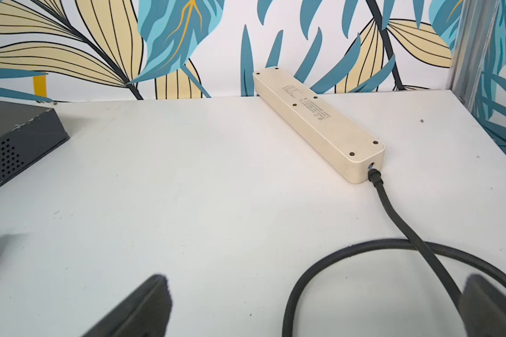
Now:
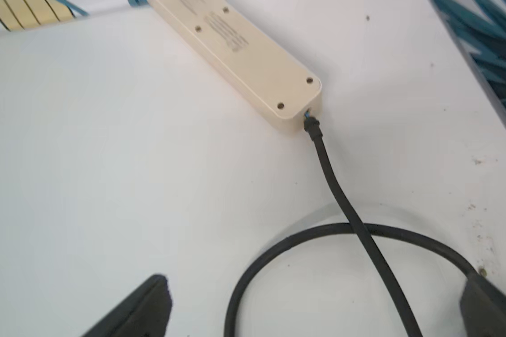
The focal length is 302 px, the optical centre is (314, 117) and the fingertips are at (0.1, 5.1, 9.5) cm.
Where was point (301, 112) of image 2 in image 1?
[367, 162]
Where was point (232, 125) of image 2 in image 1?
[309, 172]
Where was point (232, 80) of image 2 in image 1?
[314, 141]
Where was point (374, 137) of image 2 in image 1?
[429, 202]
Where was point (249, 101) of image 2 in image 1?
[325, 158]
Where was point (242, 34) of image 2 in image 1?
[326, 111]
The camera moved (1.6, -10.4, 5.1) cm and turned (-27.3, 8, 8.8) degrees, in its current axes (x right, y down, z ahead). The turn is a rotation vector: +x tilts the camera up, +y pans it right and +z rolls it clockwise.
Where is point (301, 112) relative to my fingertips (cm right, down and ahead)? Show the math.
Same point in image 1: (367, 162)
Lens distortion: small
With the camera's turn undone = (367, 162) rotated by (27.3, -8, -8.8) degrees = (320, 9)
Shift in y = 9 − 112 = -103 px
Pixels from centre = 9 − 117 = -108 px
Depth = (focal length × move down − pixels from centre × move ahead) ÷ shift = (302 × (-10.4) − (-108) × 5.1) ÷ (-103) = (-3140.8 − (-550.8)) ÷ (-103) = -2590 ÷ (-103) = 25.1 cm
Right of the camera = (x − centre x) × depth ÷ focal length = (301 − 314) × 25.1 ÷ 302 = -1.1 cm
Down from the camera = (y − centre y) × depth ÷ focal length = (112 − 117) × 25.1 ÷ 302 = -0.4 cm
From the fingertips = (right, down, depth) − fingertips = (-1.1, -0.4, 25.1) − (0.1, 5.1, 9.5) = (-1.2, -5.5, 15.6) cm
If I closed now, would that point be between the fingertips? no
